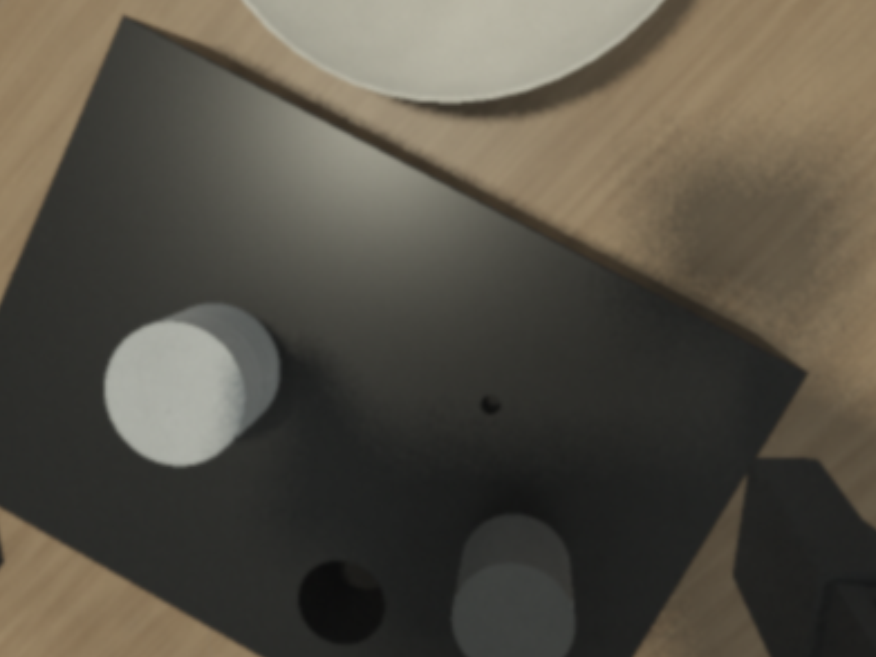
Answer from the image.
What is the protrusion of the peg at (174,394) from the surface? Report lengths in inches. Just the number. 1
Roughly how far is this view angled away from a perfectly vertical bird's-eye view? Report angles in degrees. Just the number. 12
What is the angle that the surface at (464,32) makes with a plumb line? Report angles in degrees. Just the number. 47
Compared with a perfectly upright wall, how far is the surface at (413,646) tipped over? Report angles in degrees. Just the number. 90
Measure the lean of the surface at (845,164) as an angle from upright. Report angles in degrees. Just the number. 90
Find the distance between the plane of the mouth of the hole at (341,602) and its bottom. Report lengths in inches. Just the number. 1
